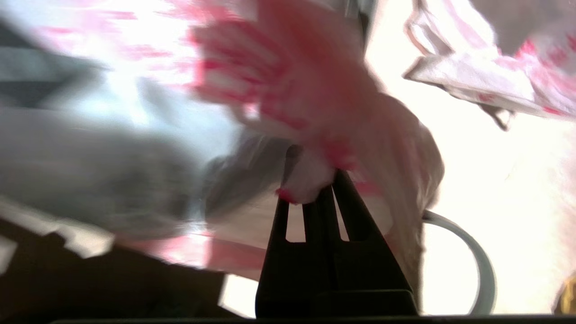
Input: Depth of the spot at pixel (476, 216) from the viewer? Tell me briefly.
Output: The distance between the lens and the spot at pixel (476, 216) is 41.6 centimeters.
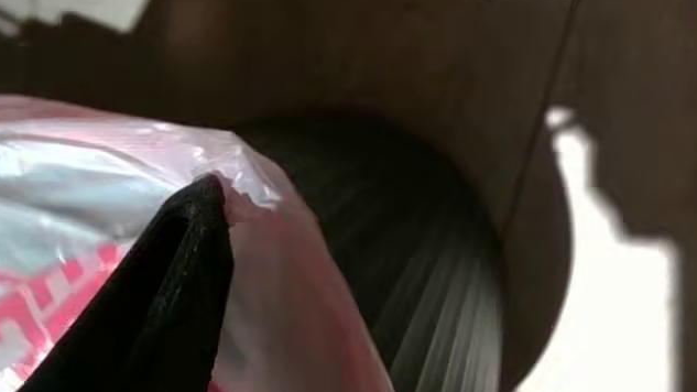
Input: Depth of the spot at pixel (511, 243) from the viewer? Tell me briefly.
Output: The distance between the lens and the spot at pixel (511, 243) is 39.0 centimeters.
